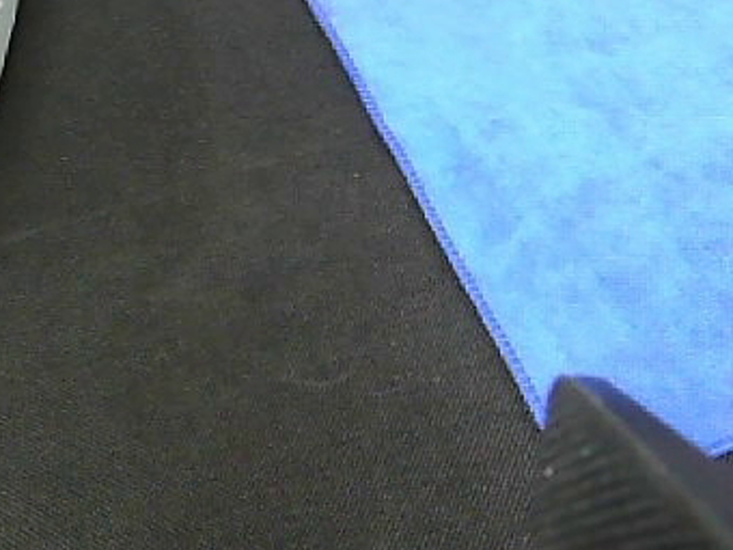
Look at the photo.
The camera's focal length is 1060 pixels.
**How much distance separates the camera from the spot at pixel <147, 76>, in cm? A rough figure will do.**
about 52 cm

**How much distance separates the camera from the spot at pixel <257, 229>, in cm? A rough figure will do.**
about 46 cm

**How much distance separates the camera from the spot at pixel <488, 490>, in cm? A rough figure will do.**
about 39 cm

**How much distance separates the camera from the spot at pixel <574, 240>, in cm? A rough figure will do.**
about 45 cm

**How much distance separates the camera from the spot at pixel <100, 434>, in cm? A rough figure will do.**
about 40 cm

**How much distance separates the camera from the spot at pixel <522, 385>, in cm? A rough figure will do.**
about 42 cm

